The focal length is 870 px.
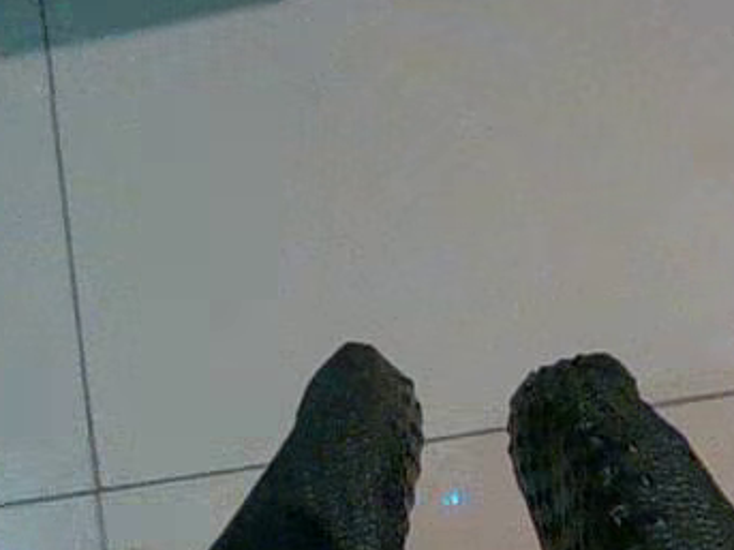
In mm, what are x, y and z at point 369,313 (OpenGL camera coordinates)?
(2, -30, -661)

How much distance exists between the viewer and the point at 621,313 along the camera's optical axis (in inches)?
24.97

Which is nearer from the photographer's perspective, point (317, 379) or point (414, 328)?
point (317, 379)

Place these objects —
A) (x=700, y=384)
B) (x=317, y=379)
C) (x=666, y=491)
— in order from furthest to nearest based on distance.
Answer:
(x=700, y=384), (x=317, y=379), (x=666, y=491)

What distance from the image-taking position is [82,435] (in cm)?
68.3

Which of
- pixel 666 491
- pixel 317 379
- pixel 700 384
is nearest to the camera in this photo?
pixel 666 491

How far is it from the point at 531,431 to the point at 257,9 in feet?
2.189

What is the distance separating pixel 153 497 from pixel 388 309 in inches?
9.12

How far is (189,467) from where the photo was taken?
66.7cm

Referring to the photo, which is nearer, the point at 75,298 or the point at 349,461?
the point at 349,461

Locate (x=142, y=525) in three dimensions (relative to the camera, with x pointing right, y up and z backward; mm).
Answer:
(-172, -192, -665)

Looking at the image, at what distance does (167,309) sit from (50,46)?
242 mm

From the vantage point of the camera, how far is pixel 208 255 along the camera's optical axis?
2.259 feet

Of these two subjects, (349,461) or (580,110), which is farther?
(580,110)

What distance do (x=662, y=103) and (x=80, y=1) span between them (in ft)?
1.554

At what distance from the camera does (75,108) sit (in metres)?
0.724

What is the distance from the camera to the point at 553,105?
0.664 m

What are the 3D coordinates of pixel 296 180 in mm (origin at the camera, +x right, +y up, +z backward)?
(-54, 73, -686)

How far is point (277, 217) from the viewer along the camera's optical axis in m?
0.685

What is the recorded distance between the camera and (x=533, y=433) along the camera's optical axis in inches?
3.62

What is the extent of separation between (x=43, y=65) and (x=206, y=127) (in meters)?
0.149

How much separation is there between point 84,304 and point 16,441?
0.392ft

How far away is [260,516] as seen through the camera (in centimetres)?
6.5
